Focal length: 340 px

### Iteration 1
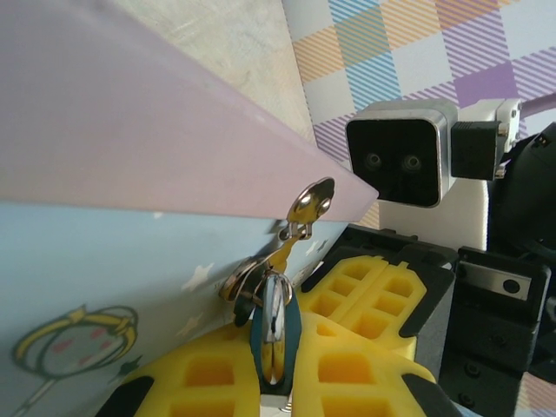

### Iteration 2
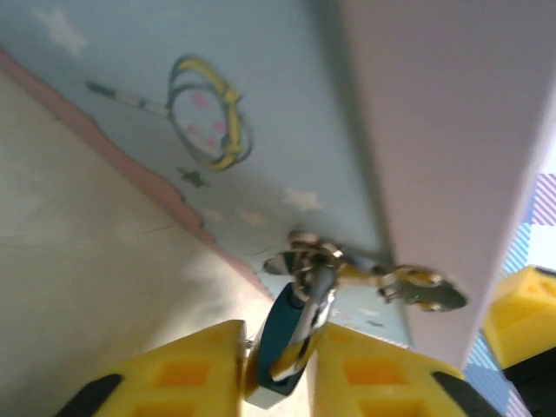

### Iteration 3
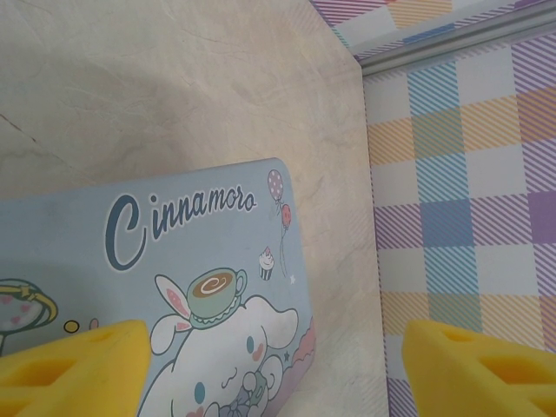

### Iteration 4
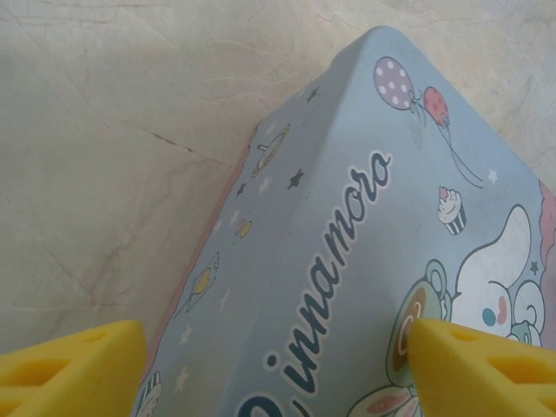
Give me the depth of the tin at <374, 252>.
About 9.0 cm.

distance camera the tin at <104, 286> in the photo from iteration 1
4.5 cm, roughly.

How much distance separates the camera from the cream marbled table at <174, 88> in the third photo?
The cream marbled table at <174, 88> in the third photo sits about 23.3 cm away.

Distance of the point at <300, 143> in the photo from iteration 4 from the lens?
10.3 cm.

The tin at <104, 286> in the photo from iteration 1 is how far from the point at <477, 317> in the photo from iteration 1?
They're about 15.5 cm apart.

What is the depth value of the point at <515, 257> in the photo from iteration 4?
12.5 cm.

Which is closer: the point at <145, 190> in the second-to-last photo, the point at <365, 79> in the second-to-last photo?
The point at <145, 190> in the second-to-last photo is closest.

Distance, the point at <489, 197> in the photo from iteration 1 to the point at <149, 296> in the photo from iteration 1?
Just about 20.9 cm.

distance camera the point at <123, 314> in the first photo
Approximately 5.1 cm.

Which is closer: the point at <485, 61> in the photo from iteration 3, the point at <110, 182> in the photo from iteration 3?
Pretty sure it's the point at <110, 182> in the photo from iteration 3.

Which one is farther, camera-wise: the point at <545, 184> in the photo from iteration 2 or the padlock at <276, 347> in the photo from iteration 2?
I think the point at <545, 184> in the photo from iteration 2.

